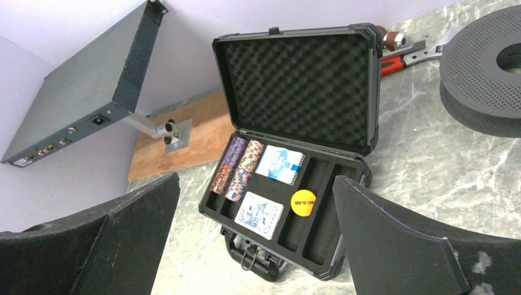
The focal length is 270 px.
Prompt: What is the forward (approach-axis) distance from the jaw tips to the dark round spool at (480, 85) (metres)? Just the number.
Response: 0.245

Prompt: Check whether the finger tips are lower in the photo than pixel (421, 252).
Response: no

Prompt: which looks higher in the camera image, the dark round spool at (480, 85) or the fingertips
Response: the dark round spool at (480, 85)

